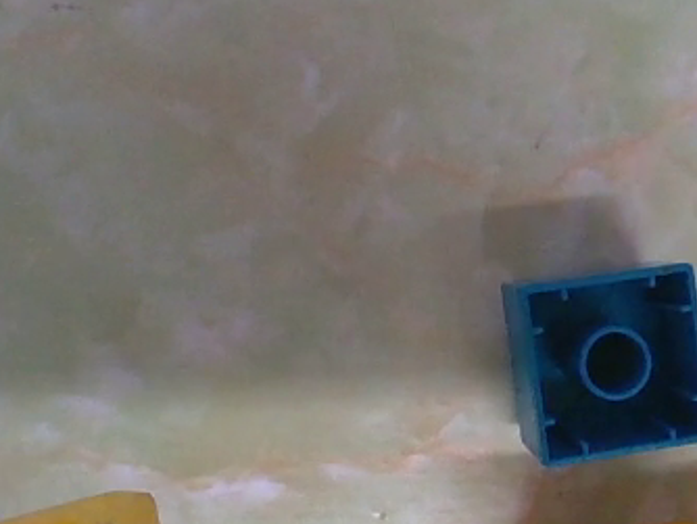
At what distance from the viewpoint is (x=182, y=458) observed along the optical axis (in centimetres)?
16.5

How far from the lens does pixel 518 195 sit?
0.16 metres

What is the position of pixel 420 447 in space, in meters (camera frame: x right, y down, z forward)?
(0.015, 0.037, 0.165)

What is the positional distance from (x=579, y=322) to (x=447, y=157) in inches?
1.65

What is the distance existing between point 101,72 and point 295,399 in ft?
0.25

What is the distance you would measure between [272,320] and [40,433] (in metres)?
0.05

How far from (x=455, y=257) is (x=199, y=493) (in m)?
0.07

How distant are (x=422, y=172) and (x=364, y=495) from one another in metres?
0.07

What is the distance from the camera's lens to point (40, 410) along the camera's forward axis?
165 mm

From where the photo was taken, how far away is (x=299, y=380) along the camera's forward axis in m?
0.17

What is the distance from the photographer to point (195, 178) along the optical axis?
164 millimetres

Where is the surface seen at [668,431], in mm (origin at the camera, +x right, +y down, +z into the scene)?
(57, 30, 143)

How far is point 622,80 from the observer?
0.16 meters

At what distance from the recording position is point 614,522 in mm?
165

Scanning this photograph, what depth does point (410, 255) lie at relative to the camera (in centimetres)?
16.4

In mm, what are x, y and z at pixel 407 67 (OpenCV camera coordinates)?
(12, -39, 164)

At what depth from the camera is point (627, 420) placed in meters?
0.15
